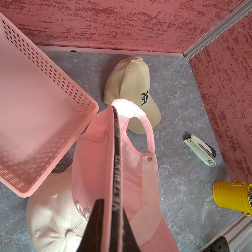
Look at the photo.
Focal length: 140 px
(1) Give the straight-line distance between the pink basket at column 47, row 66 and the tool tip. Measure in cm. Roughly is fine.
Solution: 38
